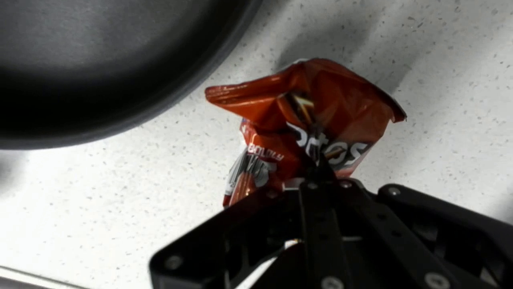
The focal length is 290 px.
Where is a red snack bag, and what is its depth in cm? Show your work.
Pixel: (314, 110)
Edges: (291, 65), (314, 160)
Size in pixels = √((314 − 291)² + (160 − 65)²) = 98 px
Actual size ≈ 5.1 cm
Depth = focal length × actual size / size in pixels = 290 × 5.1 / 98 = 15.1 cm
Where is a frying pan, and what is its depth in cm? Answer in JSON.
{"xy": [106, 58], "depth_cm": 18.9}
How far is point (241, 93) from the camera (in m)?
0.151
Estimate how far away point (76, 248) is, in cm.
26.5
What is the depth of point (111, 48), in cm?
18.8
